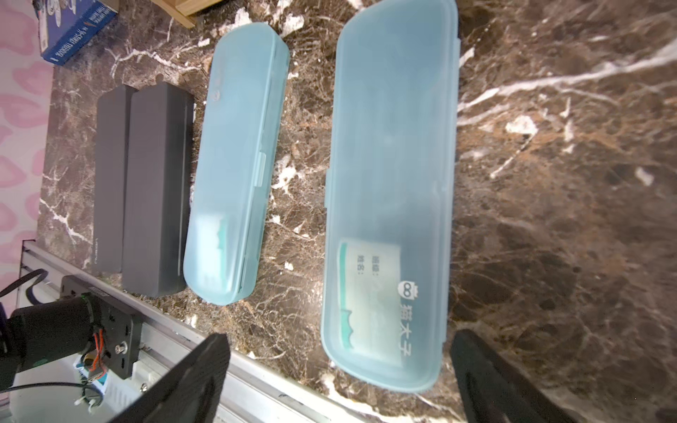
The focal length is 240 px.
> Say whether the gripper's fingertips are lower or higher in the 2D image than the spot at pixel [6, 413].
The gripper's fingertips are higher in the 2D image.
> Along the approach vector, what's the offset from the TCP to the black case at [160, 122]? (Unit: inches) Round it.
The remaining forward travel before the fingers are even with the black case at [160, 122] is 7 inches.
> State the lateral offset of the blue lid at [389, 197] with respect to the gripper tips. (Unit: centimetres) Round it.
Relative to the jaws, the side-to-side position of the blue lid at [389, 197] is 3 centimetres right.
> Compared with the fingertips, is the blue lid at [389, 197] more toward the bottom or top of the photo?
The blue lid at [389, 197] is nearer the top of the photo than the fingertips.
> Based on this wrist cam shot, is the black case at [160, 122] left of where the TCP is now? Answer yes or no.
Yes.
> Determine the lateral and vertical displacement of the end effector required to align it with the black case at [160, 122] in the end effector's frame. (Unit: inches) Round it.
To line the gripper up with the black case at [160, 122] in its own frame, it should move 7 inches left and 2 inches up.
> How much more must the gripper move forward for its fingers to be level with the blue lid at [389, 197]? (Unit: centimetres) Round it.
In the gripper's forward direction, the gap from the tips to the blue lid at [389, 197] measures 7 centimetres.
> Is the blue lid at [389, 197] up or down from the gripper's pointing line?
In the gripper frame, pointing straight at the blue lid at [389, 197] requires the gripper to move up.
